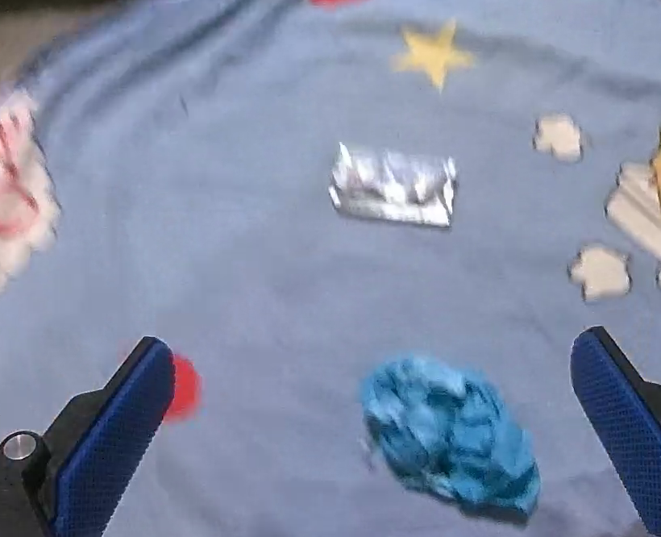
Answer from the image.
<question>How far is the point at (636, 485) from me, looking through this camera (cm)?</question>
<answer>About 7.3 cm.</answer>
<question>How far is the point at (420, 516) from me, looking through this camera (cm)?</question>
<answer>About 17.8 cm.</answer>
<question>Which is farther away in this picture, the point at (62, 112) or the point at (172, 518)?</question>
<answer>The point at (62, 112).</answer>
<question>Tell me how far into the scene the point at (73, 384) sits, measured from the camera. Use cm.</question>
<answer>About 21.3 cm.</answer>
